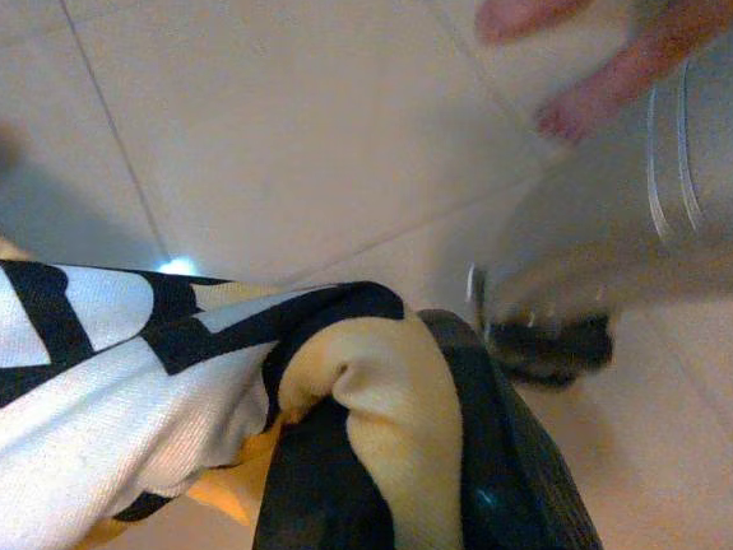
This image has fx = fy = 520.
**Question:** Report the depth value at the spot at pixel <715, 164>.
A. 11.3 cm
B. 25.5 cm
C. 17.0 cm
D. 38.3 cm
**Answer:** C.

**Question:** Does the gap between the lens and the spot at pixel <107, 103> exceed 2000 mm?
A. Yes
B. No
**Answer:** B.

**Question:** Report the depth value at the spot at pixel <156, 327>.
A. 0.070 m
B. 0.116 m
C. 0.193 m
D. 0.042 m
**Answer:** A.

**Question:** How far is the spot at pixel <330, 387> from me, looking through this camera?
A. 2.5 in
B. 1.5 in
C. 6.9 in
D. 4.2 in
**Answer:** A.

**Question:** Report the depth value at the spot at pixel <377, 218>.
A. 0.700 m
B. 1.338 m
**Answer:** A.

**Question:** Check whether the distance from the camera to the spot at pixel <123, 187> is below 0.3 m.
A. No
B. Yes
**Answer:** A.

